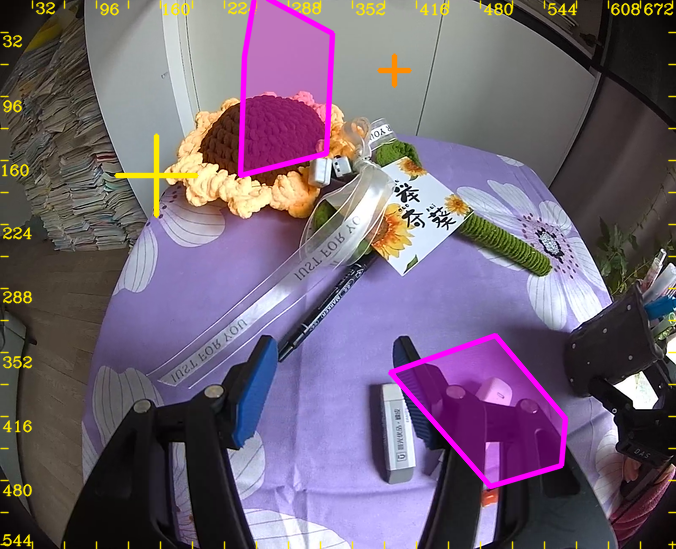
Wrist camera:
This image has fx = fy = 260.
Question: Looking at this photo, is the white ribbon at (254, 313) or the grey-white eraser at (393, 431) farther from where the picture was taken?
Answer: The white ribbon

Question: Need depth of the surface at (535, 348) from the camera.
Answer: 168 mm

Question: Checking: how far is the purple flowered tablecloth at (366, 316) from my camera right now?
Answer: 179 mm

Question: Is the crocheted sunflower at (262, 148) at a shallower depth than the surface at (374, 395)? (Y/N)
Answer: N

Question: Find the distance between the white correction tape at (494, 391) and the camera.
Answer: 132 mm

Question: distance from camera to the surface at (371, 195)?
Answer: 169 mm

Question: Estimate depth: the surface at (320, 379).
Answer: 152 mm

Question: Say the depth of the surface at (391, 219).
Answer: 198 mm

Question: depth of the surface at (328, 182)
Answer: 201 mm

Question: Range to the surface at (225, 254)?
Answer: 203 mm

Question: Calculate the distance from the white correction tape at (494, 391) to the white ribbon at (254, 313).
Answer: 172 mm

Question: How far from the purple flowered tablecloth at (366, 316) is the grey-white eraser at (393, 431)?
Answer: 81 mm

